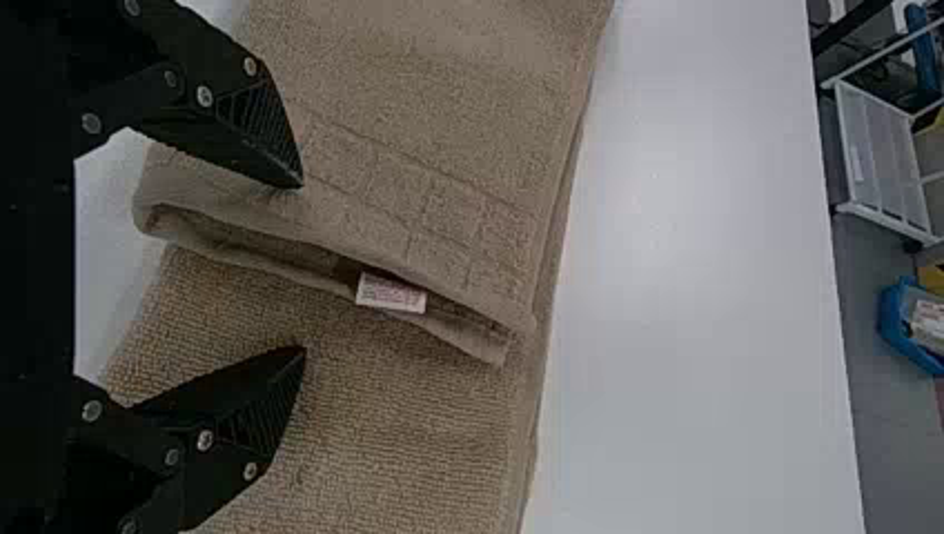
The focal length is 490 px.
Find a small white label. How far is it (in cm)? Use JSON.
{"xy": [390, 294], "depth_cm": 19.0}
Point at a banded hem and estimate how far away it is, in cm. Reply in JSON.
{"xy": [368, 219], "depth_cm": 19.9}
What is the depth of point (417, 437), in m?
0.19
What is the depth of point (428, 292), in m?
0.20
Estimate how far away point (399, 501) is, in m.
0.18
